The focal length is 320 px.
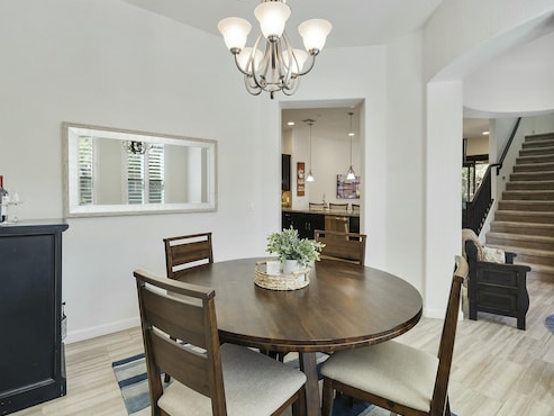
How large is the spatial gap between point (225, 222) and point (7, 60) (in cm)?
230

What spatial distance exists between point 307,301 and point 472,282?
102 inches

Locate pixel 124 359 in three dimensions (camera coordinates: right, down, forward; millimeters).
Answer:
(-1159, 1143, 2483)

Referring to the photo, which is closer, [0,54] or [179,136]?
[0,54]

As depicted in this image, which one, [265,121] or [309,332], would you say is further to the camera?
[265,121]

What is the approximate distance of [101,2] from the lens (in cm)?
275

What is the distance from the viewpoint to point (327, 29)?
6.24 feet

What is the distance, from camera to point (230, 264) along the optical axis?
227 centimetres

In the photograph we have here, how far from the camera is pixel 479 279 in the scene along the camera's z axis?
3.32m

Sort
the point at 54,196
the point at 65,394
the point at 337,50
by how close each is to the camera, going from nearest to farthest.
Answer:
1. the point at 65,394
2. the point at 54,196
3. the point at 337,50

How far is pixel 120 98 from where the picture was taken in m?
2.87

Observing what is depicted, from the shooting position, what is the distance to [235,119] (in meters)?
3.69

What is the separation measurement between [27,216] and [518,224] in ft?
22.9

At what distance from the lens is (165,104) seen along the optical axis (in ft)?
10.3

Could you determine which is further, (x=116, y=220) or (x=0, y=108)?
(x=116, y=220)

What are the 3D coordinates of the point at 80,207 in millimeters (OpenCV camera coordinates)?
(-1640, -7, 2682)

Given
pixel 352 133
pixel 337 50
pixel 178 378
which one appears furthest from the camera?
pixel 352 133

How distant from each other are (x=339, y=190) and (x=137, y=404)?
25.9 feet

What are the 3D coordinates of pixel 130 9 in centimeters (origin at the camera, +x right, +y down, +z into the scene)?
(-135, -183, 290)

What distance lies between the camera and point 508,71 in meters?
4.35

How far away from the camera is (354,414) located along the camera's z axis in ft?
6.21

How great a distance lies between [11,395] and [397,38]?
14.5ft

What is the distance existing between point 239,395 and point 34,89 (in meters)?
2.66
